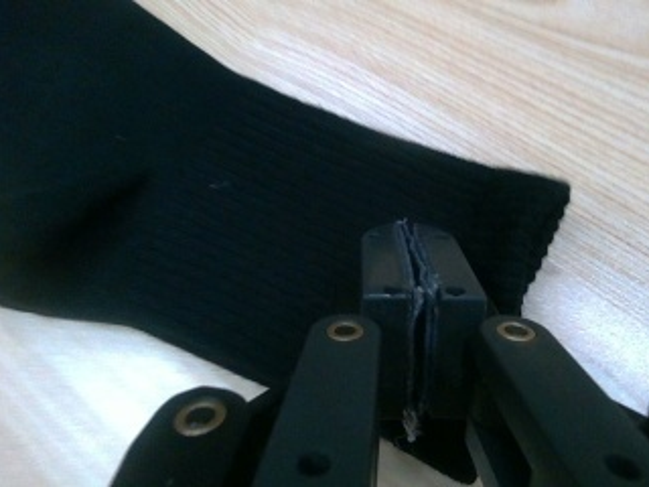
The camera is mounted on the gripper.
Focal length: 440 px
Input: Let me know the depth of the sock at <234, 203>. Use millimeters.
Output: 115 mm
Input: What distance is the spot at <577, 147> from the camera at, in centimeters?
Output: 13.0 cm
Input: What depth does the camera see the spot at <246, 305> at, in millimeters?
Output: 99 mm
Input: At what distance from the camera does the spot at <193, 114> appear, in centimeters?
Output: 13.5 cm
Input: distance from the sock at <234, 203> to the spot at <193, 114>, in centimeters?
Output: 3.8 cm
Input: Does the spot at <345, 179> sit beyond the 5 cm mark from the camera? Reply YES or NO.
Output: YES
